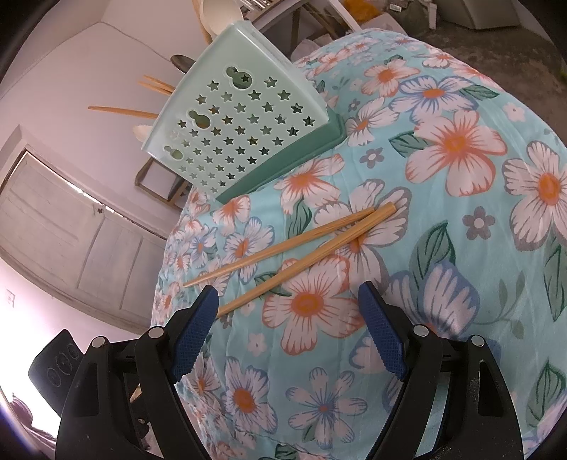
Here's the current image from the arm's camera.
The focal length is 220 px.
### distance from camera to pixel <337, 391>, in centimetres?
8.5 cm

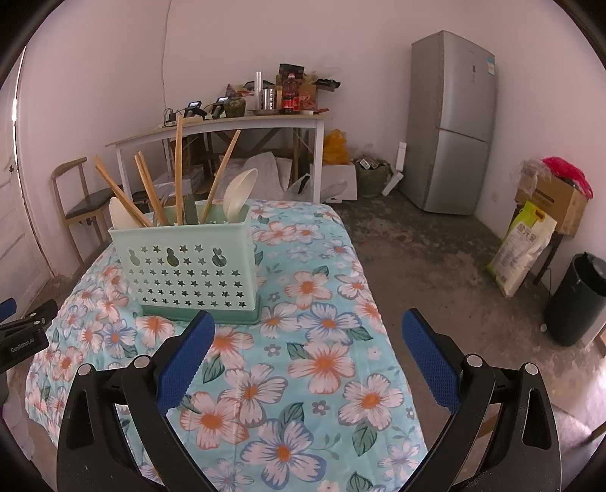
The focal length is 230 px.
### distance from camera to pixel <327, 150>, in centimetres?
170.8 cm

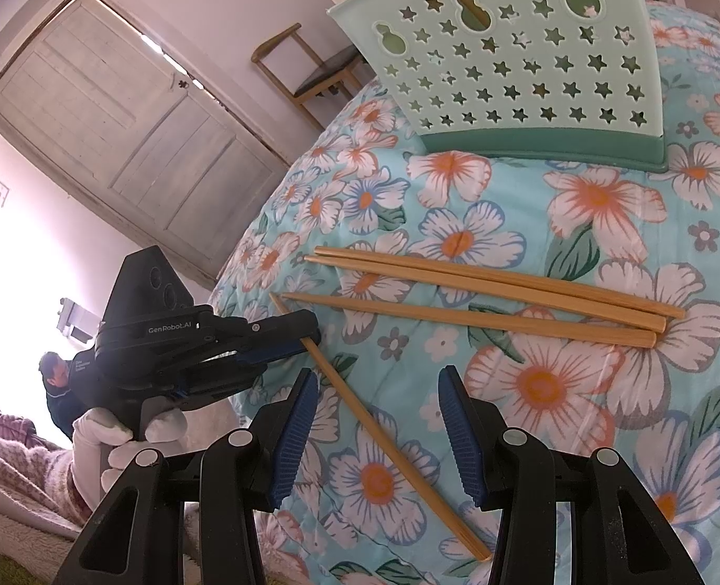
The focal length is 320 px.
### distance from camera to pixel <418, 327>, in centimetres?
15.9 cm

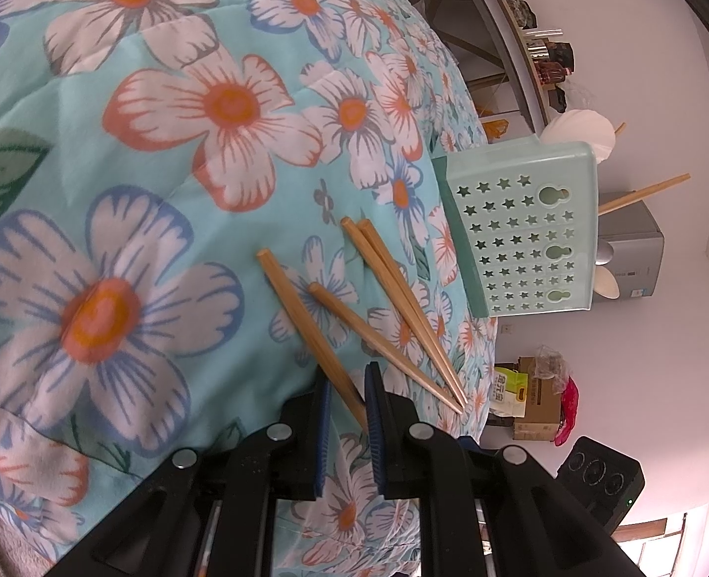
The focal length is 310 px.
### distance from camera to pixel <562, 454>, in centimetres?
130.5 cm

